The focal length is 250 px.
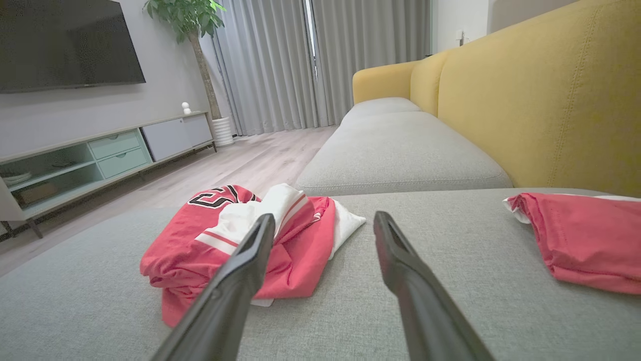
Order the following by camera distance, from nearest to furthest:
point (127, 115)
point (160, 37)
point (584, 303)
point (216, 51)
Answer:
point (584, 303) → point (127, 115) → point (160, 37) → point (216, 51)

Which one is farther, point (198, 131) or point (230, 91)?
point (230, 91)

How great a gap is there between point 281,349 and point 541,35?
2.512ft

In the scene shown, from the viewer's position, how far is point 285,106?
3.684 metres

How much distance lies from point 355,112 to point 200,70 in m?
2.330

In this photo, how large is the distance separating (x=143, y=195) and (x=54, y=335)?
1.977 metres

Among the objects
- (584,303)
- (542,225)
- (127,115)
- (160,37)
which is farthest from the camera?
(160,37)

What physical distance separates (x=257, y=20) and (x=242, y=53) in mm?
478

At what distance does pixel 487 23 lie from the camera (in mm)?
1383

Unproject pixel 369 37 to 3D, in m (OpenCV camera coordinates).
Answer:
(0.620, -2.073, 3.099)

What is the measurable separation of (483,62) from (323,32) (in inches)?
118.18

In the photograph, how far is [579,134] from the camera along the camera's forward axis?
1.474 ft

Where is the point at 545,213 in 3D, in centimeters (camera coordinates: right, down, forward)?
(23.5, 1.4, 25.1)

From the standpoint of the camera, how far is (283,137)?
10.904 ft

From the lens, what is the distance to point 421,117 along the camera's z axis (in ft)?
4.044

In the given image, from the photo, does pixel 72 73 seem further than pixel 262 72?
No

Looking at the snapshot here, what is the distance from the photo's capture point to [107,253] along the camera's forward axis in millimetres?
389

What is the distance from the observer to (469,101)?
0.911 metres

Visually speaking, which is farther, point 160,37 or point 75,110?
point 160,37

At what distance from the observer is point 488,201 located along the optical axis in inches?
15.41

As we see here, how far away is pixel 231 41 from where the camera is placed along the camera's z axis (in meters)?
3.450

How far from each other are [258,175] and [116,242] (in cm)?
152.4

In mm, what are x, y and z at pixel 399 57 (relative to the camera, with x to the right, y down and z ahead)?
(1008, -1830, 3123)
